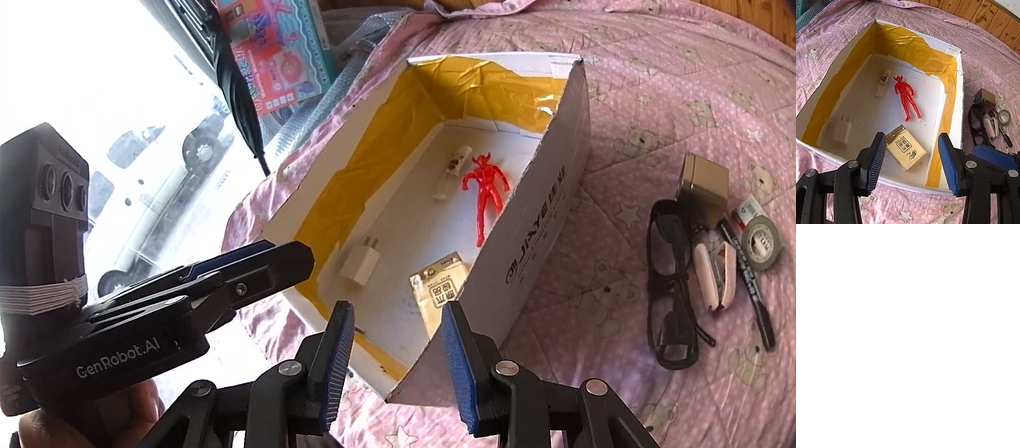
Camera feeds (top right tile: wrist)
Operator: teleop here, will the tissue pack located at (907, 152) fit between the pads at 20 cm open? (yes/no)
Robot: yes
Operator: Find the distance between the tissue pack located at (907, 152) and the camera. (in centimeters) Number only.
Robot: 25.8
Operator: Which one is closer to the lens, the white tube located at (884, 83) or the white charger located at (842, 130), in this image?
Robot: white charger
